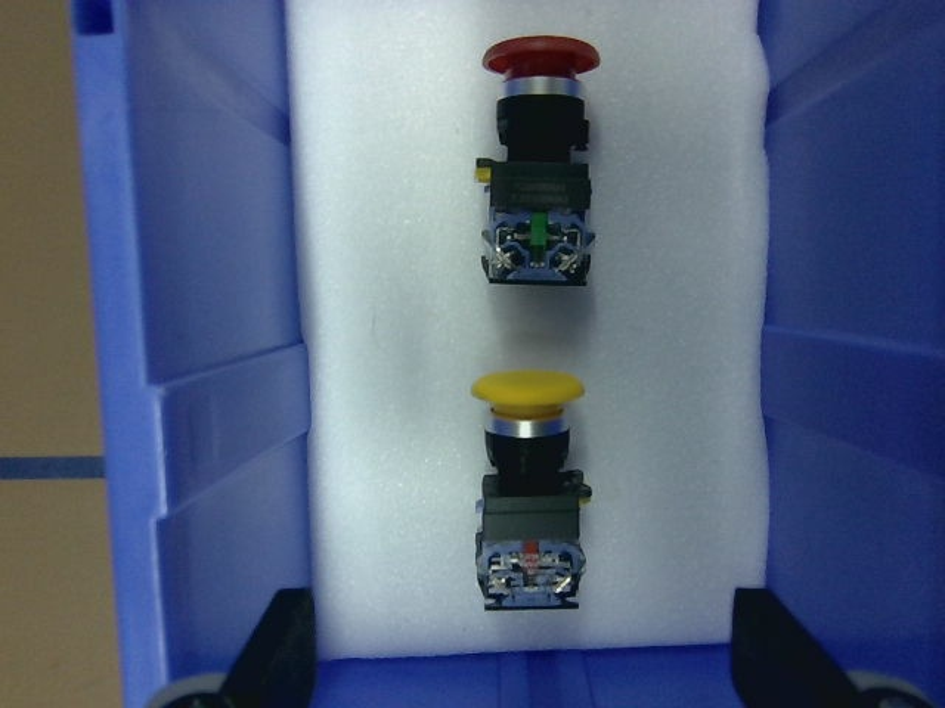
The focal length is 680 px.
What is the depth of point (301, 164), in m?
0.25
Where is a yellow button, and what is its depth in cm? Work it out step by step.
Pixel: (529, 394)
Edge pixels: (473, 394), (582, 394)
Size in pixels = 582 - 473 = 109 px
Actual size ≈ 3.6 cm
Depth = focal length * actual size / size in pixels = 680 * 3.6 / 109 = 22.5 cm
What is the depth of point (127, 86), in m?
0.15
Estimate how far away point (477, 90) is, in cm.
24.7
